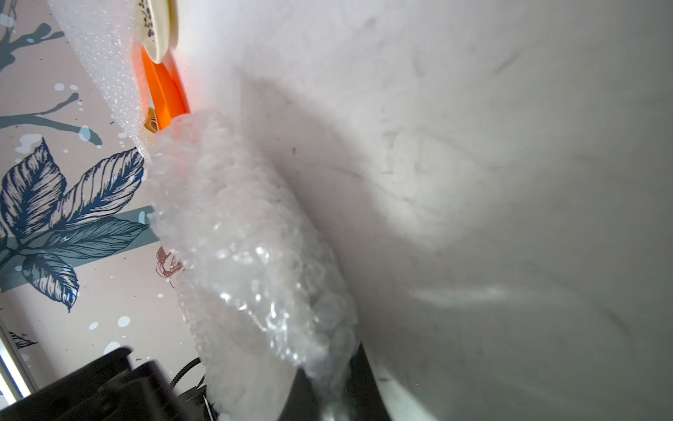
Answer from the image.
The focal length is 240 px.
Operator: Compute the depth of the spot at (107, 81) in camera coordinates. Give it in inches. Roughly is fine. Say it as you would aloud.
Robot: Thirteen inches.
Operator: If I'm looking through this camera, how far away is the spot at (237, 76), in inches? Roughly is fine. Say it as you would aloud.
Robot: Four inches.
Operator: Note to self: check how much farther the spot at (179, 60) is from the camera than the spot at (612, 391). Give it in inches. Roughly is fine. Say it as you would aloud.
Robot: Seven inches.
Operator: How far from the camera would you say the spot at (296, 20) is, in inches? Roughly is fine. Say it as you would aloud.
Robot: Three inches.
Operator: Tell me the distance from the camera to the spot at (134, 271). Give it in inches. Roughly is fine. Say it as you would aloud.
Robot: Twenty-three inches.
